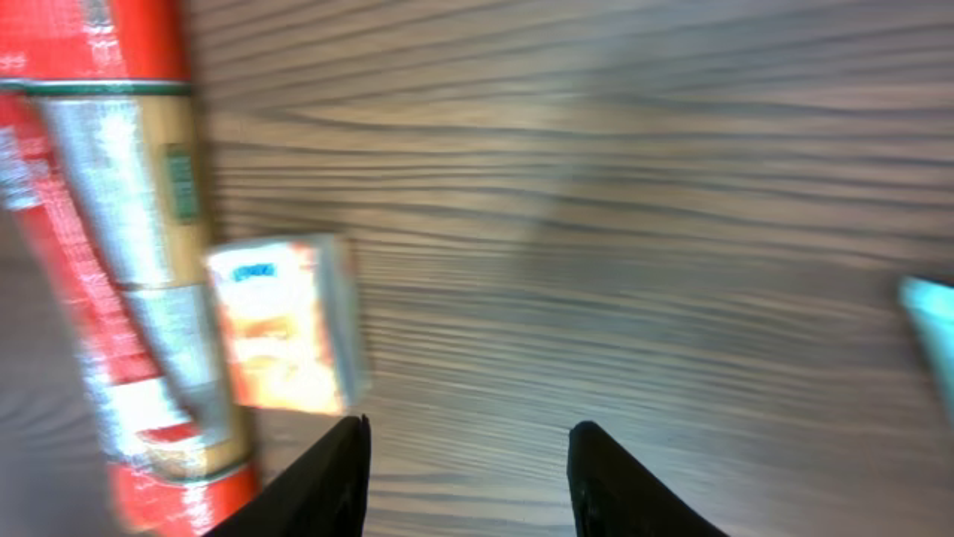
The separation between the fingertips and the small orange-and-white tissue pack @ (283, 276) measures five inches.
